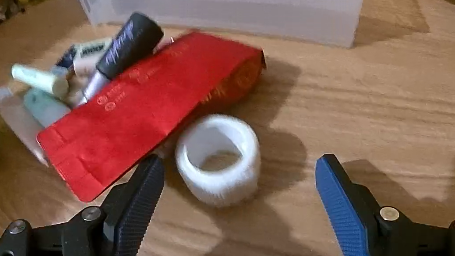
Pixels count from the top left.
To drag a selection box from the center of the white tape roll at 217,133 to the center of the red pouch at 199,74 in top-origin pixel coordinates, would the y displacement be positive or negative?
negative
With y measured upward from the image's bottom edge, which of the white tape roll at 217,133 or the red pouch at 199,74 comes first when sorting by y descending?
the red pouch
